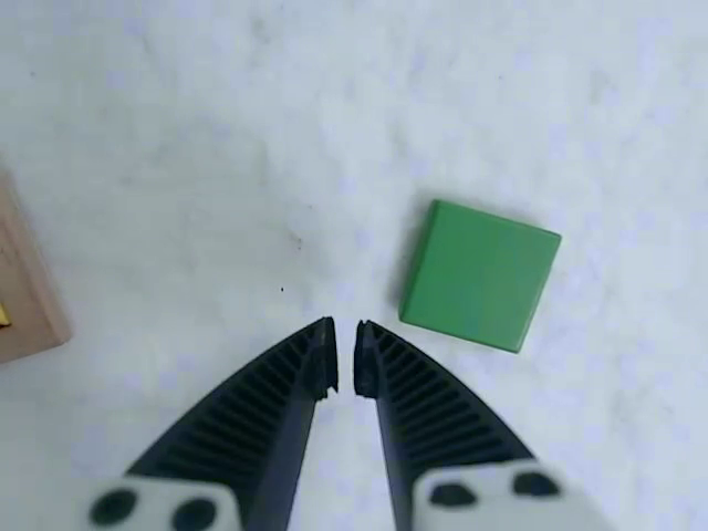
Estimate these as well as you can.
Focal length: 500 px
Q: Planning a pinch grasp: is the green square narrower than the 0.05 m finger gap? Yes or no?
A: yes
